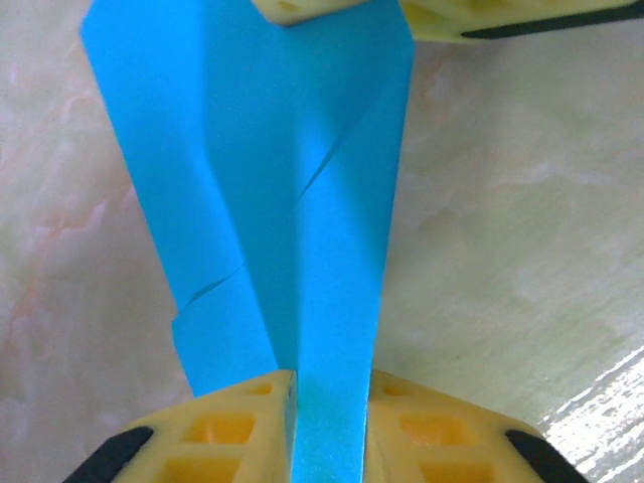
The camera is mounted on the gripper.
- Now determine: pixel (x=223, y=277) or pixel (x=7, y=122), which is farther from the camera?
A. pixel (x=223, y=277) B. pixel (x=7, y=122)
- B
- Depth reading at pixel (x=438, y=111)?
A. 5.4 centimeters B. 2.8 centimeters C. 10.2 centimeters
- C
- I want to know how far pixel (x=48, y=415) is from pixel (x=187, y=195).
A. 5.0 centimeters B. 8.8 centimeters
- B
